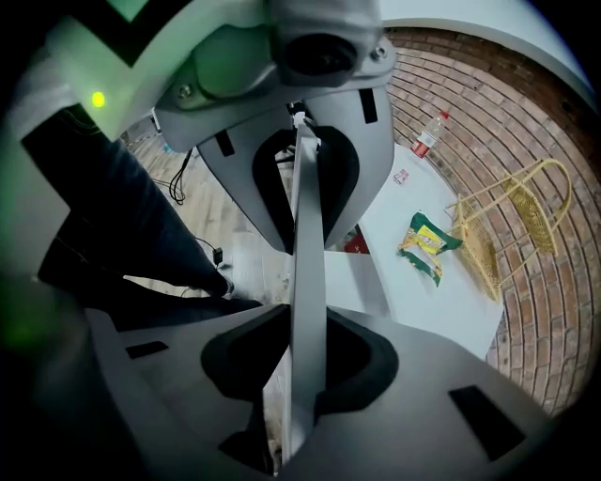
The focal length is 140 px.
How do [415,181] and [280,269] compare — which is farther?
[280,269]

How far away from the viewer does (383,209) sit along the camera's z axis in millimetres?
263

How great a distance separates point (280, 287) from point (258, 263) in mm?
211

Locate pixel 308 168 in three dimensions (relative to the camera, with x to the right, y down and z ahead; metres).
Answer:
(0.005, -0.061, 0.119)

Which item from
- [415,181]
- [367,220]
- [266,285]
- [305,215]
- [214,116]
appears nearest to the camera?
[214,116]

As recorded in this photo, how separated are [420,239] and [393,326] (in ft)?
0.665

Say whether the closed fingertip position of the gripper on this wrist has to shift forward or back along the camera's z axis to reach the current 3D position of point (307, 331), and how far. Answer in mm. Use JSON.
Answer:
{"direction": "back", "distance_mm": 34}

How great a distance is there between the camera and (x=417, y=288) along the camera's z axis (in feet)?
0.609

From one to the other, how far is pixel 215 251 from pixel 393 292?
98.8 centimetres

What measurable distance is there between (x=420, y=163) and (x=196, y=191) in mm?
1600

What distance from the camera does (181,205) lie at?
1001 mm

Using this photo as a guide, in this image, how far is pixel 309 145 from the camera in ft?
0.431

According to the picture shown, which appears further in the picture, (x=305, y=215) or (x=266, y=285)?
(x=266, y=285)

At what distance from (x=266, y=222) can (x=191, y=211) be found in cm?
127.8

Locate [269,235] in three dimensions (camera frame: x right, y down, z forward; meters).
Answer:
(-0.025, -0.002, 0.105)

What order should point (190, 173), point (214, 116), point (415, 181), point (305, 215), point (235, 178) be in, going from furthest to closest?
point (190, 173) > point (415, 181) > point (305, 215) > point (235, 178) > point (214, 116)

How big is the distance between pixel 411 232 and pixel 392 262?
0.081 meters

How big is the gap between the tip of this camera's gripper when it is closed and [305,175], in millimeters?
108

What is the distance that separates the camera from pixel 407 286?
0.609ft

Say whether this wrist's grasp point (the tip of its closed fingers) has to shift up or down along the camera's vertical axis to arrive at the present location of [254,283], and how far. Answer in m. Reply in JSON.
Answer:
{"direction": "down", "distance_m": 0.234}

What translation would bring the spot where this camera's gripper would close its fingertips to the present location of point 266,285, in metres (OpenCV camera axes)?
(-0.222, 0.246, 0.759)

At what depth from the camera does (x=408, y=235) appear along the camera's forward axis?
0.708 feet

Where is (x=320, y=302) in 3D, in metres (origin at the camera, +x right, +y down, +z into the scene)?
(0.011, 0.039, 0.083)

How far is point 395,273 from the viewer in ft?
0.635

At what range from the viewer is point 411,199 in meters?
0.303

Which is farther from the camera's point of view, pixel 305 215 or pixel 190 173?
pixel 190 173

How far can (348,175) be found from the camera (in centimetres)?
7.5
